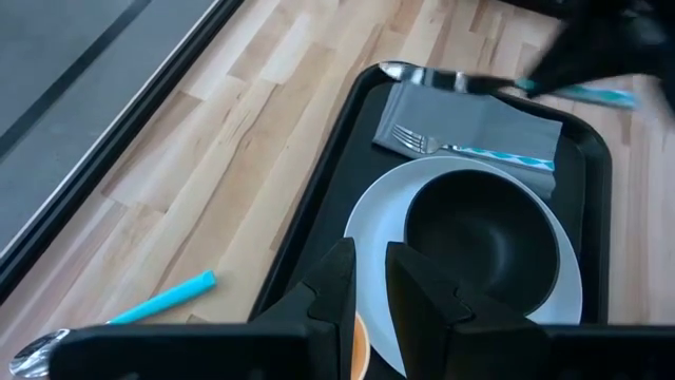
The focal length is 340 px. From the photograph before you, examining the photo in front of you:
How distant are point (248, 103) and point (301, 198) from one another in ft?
0.551

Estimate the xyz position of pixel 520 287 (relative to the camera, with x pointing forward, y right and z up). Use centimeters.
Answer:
(34.4, 18.2, -9.5)

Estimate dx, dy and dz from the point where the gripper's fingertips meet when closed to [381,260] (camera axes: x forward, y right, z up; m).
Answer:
(0.280, 0.036, -0.057)

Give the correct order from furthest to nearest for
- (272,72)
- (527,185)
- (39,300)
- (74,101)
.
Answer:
(74,101)
(272,72)
(527,185)
(39,300)

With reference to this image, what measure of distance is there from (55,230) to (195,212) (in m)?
0.156

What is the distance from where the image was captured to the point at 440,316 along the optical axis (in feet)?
0.206

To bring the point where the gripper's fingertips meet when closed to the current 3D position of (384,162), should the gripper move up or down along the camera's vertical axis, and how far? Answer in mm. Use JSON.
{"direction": "up", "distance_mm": 60}

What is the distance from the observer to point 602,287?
0.380 metres

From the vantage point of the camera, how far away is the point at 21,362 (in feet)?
1.069

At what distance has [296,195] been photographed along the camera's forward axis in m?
0.428

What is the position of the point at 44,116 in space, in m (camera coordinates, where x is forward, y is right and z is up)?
(1.581, -1.380, 0.358)

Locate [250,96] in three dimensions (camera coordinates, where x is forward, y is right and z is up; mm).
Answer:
(485, -128, 137)

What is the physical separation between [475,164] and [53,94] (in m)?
2.016

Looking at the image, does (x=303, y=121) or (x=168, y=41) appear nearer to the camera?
(x=303, y=121)

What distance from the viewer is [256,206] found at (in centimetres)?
41.9

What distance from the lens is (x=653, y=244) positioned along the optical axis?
1.407ft

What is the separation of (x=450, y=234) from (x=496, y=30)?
0.388 metres

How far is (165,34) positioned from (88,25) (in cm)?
42.2

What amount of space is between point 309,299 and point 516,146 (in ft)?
1.560

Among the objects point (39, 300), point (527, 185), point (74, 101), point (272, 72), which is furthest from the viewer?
point (74, 101)

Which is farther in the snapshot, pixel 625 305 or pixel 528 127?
pixel 528 127

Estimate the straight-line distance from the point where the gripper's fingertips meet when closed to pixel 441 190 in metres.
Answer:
0.281

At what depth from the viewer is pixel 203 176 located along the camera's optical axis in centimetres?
43.1

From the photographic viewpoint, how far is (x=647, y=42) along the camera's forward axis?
0.197 meters

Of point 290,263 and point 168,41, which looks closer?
point 290,263

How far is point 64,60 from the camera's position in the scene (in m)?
1.727

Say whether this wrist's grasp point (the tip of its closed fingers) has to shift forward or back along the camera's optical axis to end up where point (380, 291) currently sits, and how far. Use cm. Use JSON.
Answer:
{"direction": "forward", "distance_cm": 26.5}
